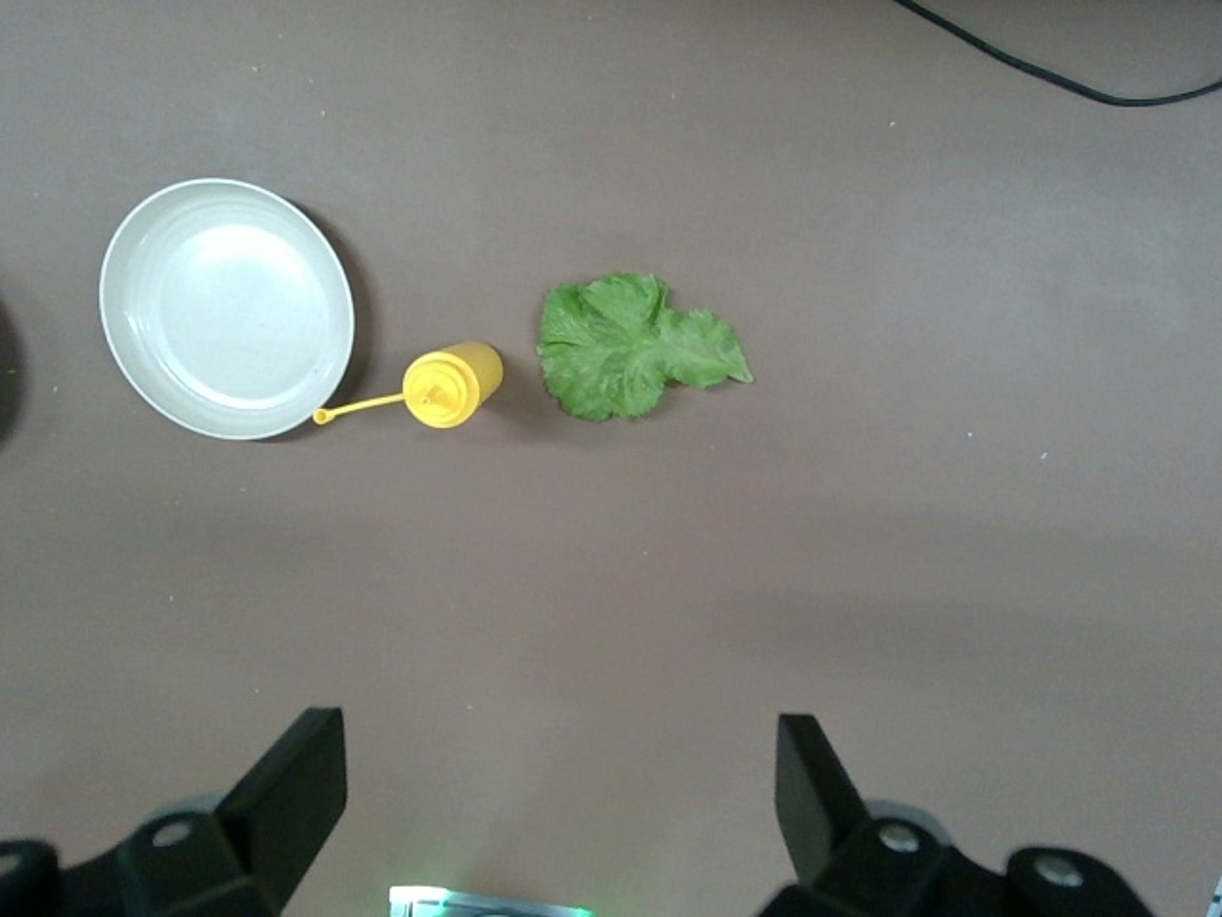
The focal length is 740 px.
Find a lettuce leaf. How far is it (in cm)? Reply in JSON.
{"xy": [613, 342], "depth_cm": 58.2}
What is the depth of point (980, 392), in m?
0.60
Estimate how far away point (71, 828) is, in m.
0.69
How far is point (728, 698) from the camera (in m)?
0.66
